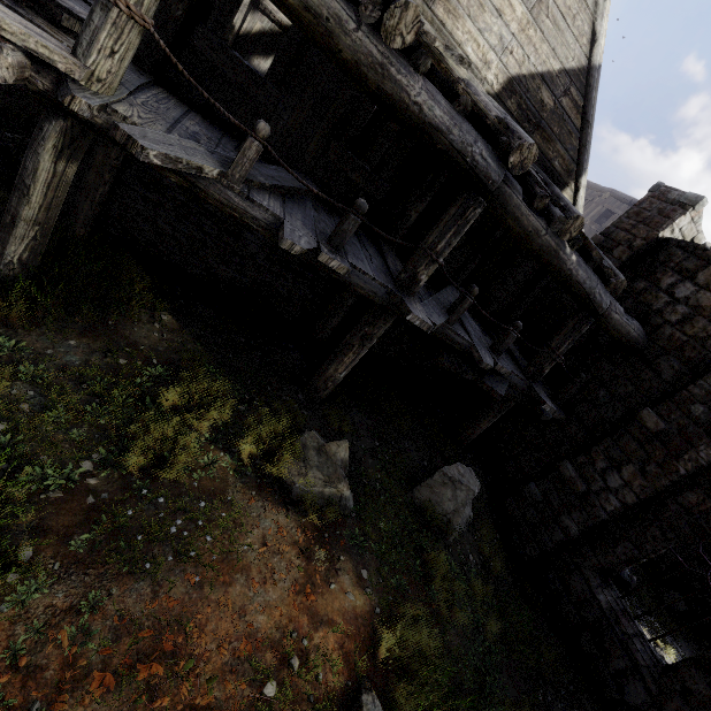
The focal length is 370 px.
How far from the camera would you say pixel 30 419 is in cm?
386

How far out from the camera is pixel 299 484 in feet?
16.3

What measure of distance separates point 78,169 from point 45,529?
208 inches

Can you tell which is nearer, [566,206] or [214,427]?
[214,427]

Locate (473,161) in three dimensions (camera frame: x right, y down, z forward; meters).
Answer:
(1.60, -2.63, 5.05)

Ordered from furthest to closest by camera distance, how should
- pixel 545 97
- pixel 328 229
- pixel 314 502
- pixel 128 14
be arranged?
pixel 545 97 > pixel 328 229 > pixel 314 502 > pixel 128 14

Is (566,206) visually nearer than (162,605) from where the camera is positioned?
No

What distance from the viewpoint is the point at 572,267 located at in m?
6.76

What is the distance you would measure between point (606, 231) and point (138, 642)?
12741 mm

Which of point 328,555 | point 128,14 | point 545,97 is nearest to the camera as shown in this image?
point 128,14

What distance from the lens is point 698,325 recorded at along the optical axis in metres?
8.05

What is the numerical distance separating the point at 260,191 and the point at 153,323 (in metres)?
2.80

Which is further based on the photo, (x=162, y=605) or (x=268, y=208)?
(x=268, y=208)

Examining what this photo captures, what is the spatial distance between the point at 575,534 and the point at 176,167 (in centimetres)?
969

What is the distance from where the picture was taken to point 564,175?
26.7 feet

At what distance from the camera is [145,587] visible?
10.8 feet

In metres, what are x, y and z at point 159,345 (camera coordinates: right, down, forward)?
(-3.08, -0.15, 5.74)

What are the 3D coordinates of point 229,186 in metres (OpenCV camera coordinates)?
(-1.53, -2.03, 4.45)

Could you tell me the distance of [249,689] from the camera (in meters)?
3.17

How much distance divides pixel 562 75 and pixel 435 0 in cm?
277

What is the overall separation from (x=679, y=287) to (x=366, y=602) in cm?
964

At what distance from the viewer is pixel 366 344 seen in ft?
20.9

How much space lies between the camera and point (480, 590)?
6.21 m
